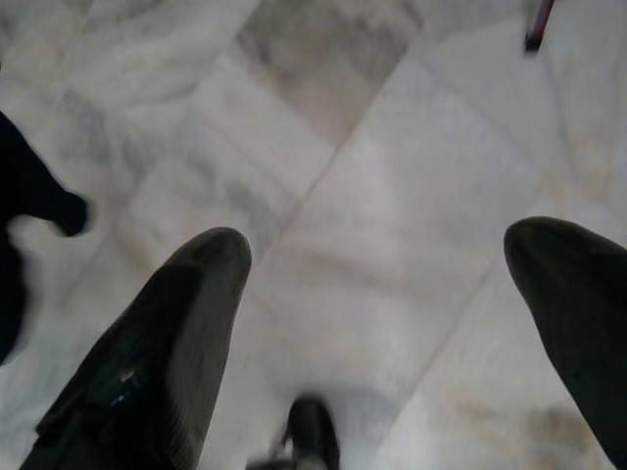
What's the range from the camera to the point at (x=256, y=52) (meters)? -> 0.754 meters.
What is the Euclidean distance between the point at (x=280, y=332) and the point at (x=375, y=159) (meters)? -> It comes to 0.336 meters.
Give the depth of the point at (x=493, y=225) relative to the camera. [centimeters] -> Depth: 65.2 centimeters.
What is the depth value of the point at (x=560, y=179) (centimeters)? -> I'd say 65.5 centimeters.
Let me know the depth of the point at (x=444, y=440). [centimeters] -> Its depth is about 61.1 centimeters.
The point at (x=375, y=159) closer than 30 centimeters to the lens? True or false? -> false
